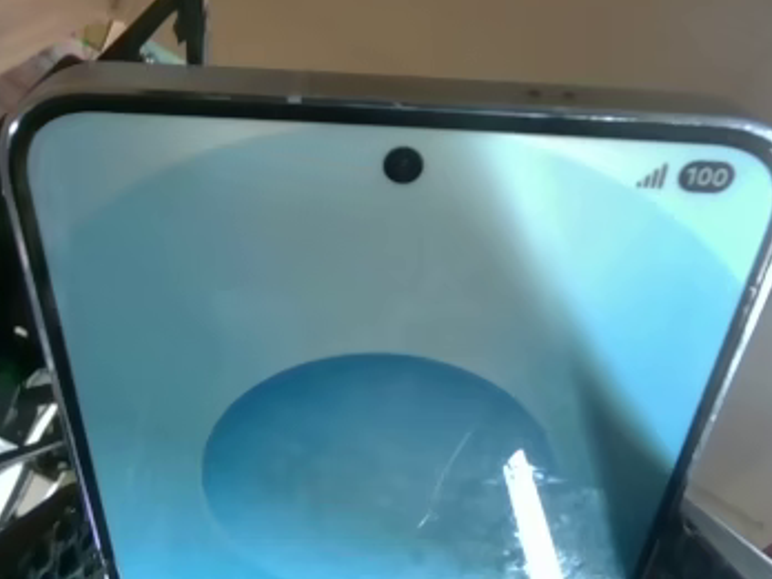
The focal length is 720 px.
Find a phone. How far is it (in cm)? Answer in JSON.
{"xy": [400, 287], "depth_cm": 7.1}
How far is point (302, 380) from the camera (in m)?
0.076
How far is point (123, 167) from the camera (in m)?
0.066
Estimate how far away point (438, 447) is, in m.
0.081
